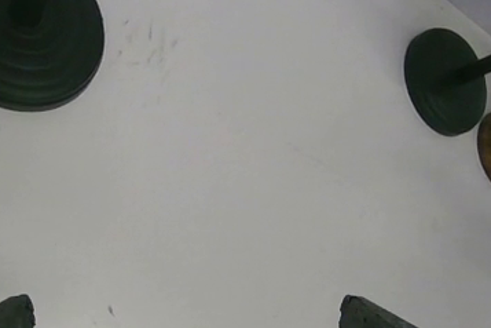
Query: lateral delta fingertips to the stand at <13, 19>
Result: 10.9 centimeters left
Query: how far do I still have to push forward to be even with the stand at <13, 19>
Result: About 23.5 centimeters
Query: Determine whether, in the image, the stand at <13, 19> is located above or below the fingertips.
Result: Above
